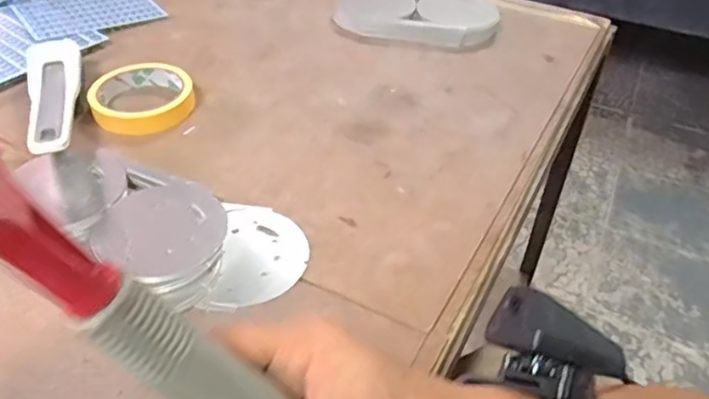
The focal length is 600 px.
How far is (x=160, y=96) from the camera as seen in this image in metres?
0.599

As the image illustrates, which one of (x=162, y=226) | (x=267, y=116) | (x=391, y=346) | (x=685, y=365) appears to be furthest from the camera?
(x=685, y=365)

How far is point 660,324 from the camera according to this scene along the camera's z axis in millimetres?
1326

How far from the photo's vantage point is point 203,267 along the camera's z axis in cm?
42.7

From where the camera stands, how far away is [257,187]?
0.511 m

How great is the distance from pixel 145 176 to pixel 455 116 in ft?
0.961

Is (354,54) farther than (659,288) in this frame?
No

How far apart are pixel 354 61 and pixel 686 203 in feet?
4.206

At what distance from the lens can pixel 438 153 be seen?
0.543m

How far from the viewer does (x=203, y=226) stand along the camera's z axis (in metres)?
0.451

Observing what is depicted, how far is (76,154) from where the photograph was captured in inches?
20.31

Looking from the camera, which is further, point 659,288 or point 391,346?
point 659,288

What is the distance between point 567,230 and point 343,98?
109.5cm

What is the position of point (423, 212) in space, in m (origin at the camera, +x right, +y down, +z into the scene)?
(0.056, 0.011, 0.486)

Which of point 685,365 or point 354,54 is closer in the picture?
point 354,54

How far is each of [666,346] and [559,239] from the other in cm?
35.0

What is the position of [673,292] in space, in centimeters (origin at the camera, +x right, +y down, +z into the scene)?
(74.3, 21.7, 138.0)

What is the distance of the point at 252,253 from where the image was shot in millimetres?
449

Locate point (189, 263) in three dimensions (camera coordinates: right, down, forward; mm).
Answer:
(-119, 46, 426)

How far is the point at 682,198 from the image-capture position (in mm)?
1600

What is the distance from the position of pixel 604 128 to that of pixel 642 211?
1.158 ft

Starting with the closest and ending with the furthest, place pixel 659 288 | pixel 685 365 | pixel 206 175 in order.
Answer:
pixel 206 175 → pixel 685 365 → pixel 659 288

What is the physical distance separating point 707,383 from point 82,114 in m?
1.272
